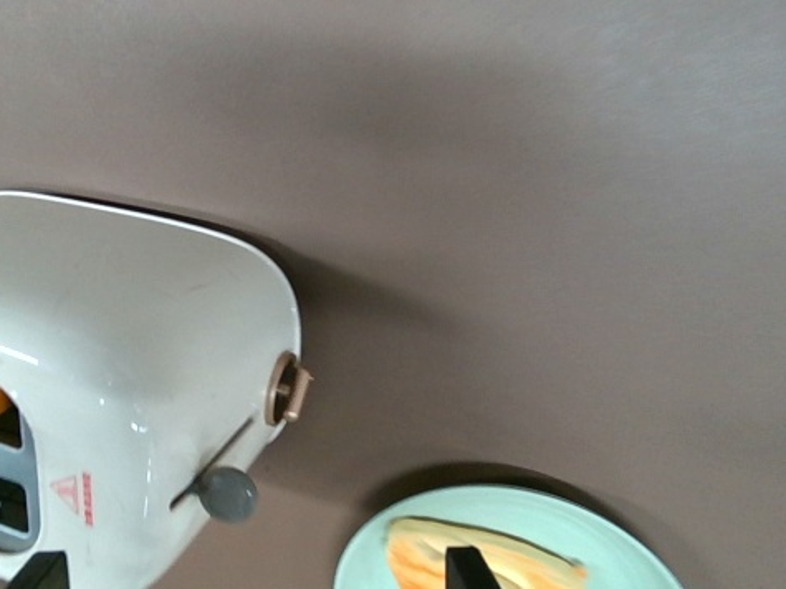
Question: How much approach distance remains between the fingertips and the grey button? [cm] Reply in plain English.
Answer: The grey button lies ahead of the gripper tips, along the gripper axis, by 9.5 cm.

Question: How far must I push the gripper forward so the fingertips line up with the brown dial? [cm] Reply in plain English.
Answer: Ignoring sideways offset, the brown dial is ahead of the fingertips along the approach axis by 17.7 cm.

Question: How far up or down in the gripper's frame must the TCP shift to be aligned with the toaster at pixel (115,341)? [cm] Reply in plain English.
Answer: The gripper's vertical error to the toaster at pixel (115,341), expressed in its own frame, is 3.6 cm up.

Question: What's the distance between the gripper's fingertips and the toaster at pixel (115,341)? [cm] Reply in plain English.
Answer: The toaster is located 11.5 cm from the end effector's fingertips.

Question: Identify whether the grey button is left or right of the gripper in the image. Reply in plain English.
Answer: Horizontally, the grey button is offset from the gripper to the left.

